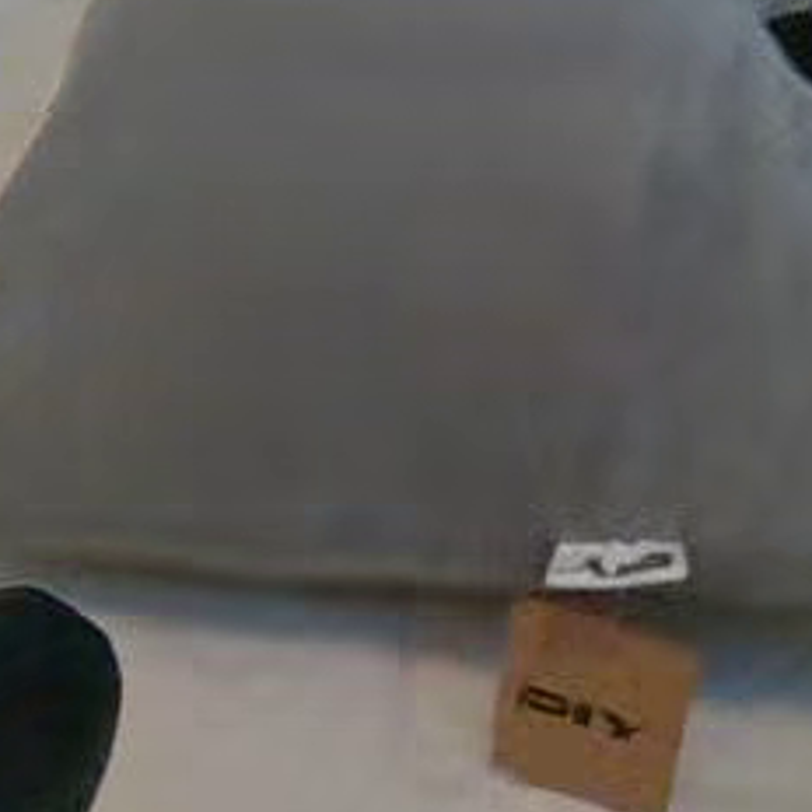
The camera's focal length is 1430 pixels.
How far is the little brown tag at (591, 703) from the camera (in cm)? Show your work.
Physical size ≈ 4.1 cm
Endpoints: (503, 685), (684, 722)
Size in the image = sqrt((684 - 503)^2 + (722 - 685)^2) = 185 px
Distance from the camera = focal length * physical size / size in the image = 1430 * 4.1 / 185 = 31.7 cm
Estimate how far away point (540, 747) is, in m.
0.322
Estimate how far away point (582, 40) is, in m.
0.277
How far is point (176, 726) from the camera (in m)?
0.330
